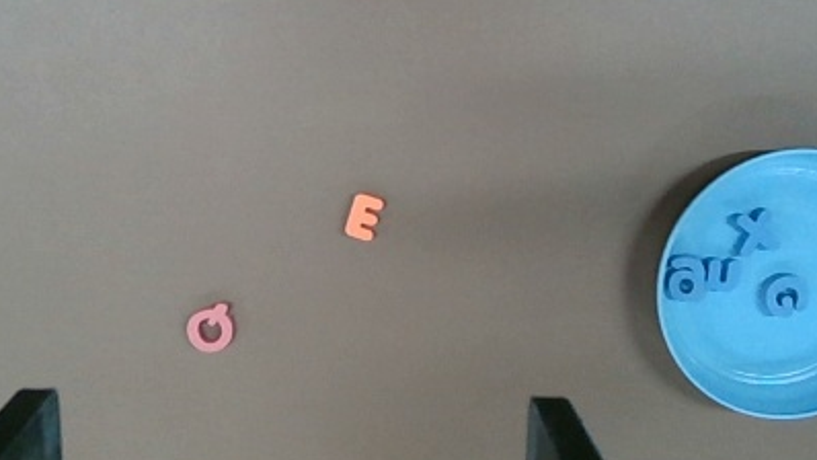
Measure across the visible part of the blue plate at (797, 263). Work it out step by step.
Physical size ≈ 19.6 cm
Opposite edges: (794, 150), (794, 417)
Size in the image = 417 − 150 = 267 px
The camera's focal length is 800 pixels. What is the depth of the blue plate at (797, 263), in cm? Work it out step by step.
Depth = focal length × physical size ÷ size in the image = 800 × 19.6 ÷ 267 = 58.7 cm
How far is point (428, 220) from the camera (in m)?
0.578
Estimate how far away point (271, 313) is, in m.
0.585
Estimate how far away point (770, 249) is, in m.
0.576
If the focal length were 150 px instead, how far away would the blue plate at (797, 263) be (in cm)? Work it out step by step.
Depth = focal length × physical size ÷ size in the image = 150 × 19.6 ÷ 267 = 11.0 cm
